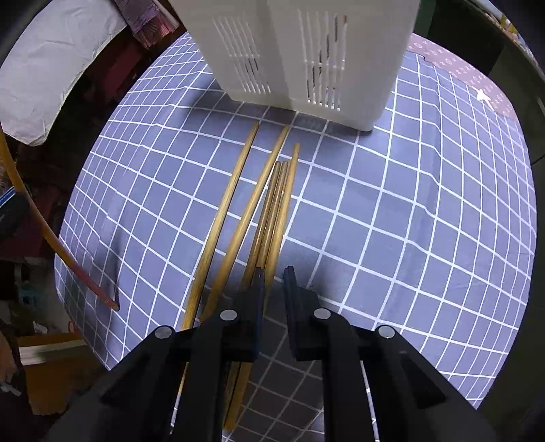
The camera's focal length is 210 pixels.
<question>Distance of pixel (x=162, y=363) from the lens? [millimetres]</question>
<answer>51</answer>
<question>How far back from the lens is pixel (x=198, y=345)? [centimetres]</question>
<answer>6.1</answer>
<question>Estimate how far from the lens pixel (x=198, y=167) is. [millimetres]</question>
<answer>162</answer>
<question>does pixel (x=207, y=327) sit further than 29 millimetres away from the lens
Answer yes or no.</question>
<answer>Yes</answer>
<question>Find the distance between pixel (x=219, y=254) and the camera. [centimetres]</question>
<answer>14.4</answer>
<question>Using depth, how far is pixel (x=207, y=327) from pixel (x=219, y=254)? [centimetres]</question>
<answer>7.7</answer>
